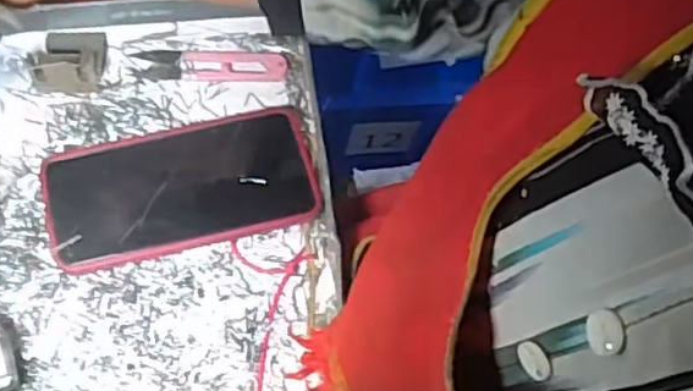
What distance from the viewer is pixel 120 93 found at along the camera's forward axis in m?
0.47

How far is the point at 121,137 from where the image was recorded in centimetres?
45.1

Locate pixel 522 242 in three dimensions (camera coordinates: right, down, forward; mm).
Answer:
(53, 15, 235)

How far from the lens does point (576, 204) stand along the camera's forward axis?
217 mm

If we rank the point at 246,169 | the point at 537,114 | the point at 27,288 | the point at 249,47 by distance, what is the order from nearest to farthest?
1. the point at 537,114
2. the point at 27,288
3. the point at 249,47
4. the point at 246,169

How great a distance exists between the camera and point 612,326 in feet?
0.67

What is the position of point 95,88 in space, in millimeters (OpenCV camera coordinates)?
(-163, -70, 464)

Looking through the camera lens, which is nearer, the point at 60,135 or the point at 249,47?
the point at 60,135

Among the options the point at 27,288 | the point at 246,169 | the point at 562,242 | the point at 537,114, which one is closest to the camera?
the point at 562,242

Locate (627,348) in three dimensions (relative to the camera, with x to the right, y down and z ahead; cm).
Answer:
(7.3, 4.1, 20.1)

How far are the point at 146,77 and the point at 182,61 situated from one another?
27 mm

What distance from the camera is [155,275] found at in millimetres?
418

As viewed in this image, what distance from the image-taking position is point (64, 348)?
1.261 feet

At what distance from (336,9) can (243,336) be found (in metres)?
0.19

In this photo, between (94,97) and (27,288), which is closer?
(27,288)

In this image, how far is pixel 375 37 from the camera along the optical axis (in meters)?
0.39

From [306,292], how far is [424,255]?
0.17 m

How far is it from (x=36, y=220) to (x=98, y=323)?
7.8 centimetres

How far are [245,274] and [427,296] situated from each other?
0.18 meters

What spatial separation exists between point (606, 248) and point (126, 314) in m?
0.28

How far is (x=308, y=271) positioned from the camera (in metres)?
0.44

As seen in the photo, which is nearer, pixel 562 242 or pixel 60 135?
pixel 562 242
